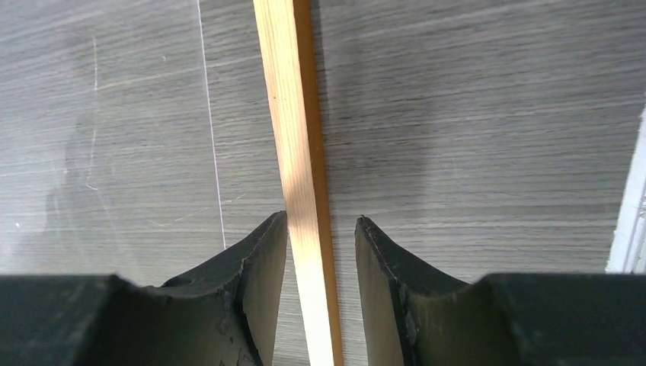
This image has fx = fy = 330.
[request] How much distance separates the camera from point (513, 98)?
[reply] approximately 12.8 centimetres
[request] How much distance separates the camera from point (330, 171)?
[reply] approximately 16.2 centimetres
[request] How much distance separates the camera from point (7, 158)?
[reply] approximately 21.7 centimetres
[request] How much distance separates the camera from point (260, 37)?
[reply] approximately 13.1 centimetres
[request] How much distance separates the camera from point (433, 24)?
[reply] approximately 12.4 centimetres
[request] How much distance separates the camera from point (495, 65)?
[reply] approximately 12.5 centimetres
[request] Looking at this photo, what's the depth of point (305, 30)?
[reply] approximately 13.2 centimetres
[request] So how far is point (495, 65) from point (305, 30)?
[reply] approximately 7.5 centimetres
